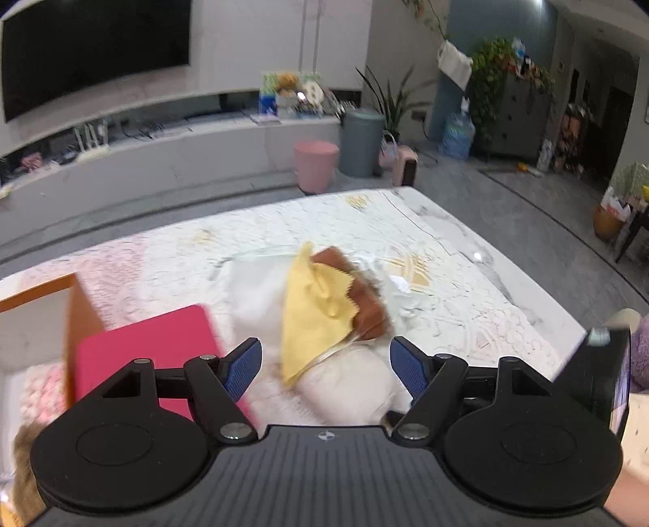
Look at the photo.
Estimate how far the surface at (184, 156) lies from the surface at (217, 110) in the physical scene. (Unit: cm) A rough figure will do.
40 centimeters
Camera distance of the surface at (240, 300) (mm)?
293 millimeters
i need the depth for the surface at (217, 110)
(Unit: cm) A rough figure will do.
152 centimeters
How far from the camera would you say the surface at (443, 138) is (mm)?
2260 millimeters
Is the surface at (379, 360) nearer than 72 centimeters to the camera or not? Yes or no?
Yes
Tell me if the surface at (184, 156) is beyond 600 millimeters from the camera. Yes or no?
Yes
